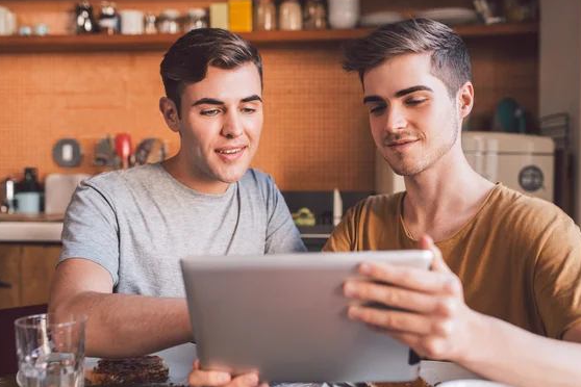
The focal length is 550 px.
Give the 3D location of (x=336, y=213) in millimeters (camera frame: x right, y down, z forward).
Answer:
(247, 108, 2949)

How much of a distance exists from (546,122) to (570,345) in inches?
94.4

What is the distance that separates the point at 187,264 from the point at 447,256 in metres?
0.73

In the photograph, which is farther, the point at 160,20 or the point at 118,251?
the point at 160,20

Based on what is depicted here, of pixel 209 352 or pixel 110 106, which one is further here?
pixel 110 106

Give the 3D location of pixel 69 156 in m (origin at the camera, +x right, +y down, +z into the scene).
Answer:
(-1.34, -0.22, 3.36)

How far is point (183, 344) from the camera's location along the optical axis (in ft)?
3.78

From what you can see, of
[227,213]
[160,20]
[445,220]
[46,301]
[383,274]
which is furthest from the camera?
[160,20]

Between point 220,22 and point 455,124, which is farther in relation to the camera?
point 220,22

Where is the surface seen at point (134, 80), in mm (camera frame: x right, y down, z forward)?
(-941, -683, 3351)

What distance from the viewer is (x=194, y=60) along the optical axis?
1.43m

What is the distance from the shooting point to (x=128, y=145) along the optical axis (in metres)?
3.26

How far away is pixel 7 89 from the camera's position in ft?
11.1

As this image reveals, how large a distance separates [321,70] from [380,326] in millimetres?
2739

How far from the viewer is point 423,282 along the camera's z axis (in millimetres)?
652

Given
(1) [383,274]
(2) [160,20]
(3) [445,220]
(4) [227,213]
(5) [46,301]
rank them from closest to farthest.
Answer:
(1) [383,274] → (3) [445,220] → (4) [227,213] → (5) [46,301] → (2) [160,20]

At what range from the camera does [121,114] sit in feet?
11.1

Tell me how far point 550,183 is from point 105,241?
2145 mm

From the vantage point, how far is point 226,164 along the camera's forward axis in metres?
1.45

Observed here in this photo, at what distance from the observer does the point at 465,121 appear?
3.14 meters

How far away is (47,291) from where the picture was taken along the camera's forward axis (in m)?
2.65

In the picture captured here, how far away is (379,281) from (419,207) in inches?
27.6

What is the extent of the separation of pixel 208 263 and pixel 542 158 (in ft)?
7.87
